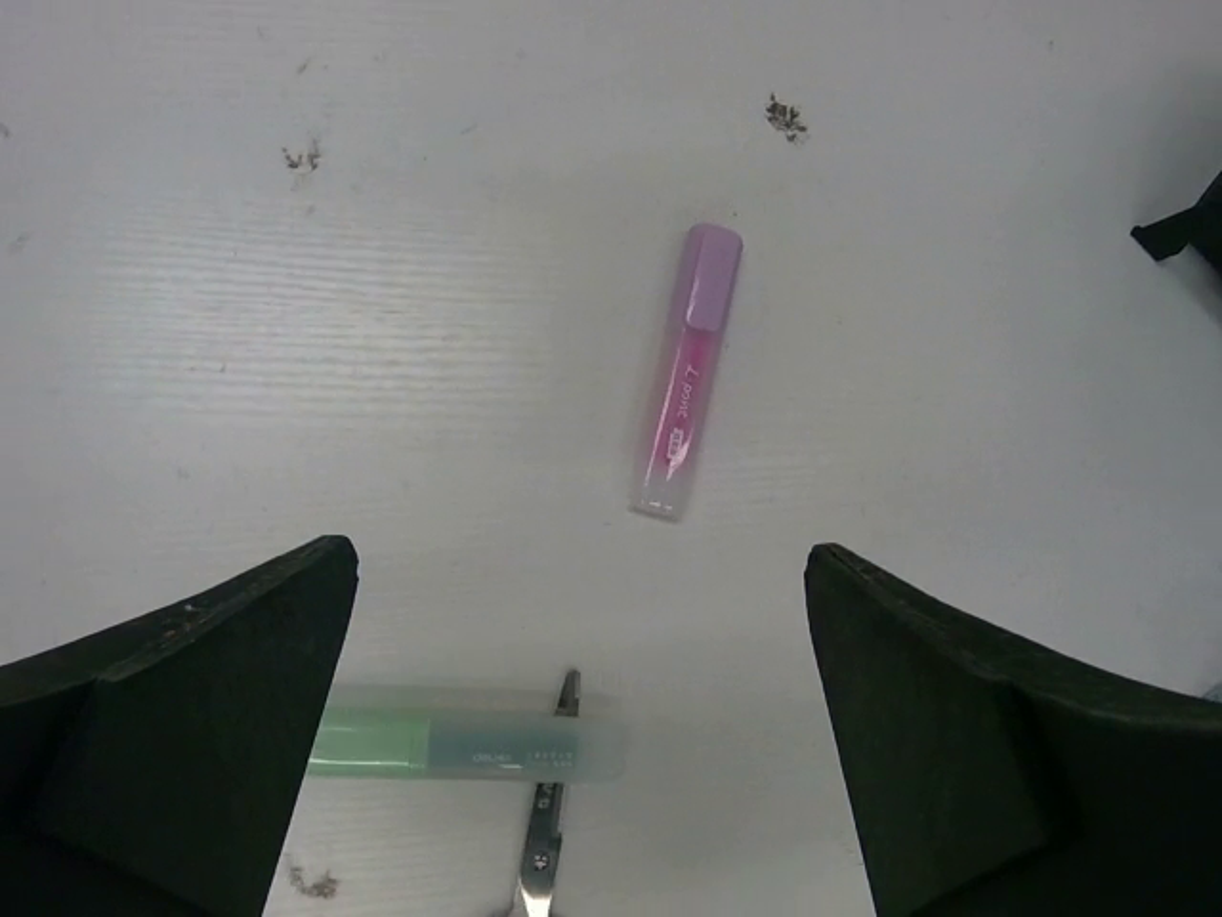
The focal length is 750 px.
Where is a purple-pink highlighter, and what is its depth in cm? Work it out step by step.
Pixel: (715, 247)
Edge pixels: (655, 514), (717, 226)
Span in the image = √((717 - 655)² + (514 - 226)²) = 295 px
True span ≈ 11.6 cm
Distance = focal length · true span / span in the image = 750 · 11.6 / 295 = 29.5 cm
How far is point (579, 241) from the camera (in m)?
0.300
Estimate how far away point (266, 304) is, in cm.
27.8
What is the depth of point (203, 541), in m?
0.270
